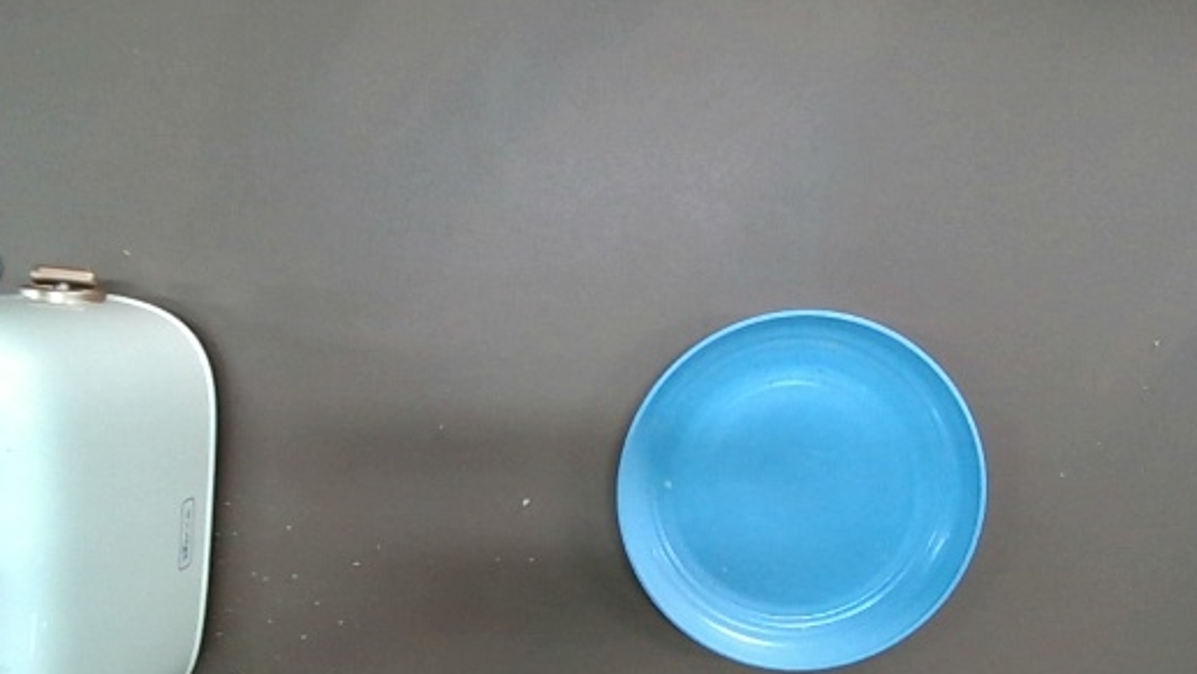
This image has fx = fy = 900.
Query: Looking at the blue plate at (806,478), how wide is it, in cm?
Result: About 19.8 centimeters
